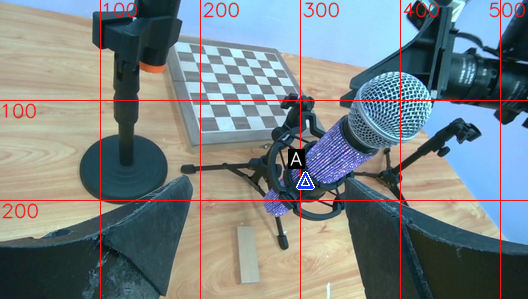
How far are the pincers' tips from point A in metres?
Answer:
It's 0.116 m.
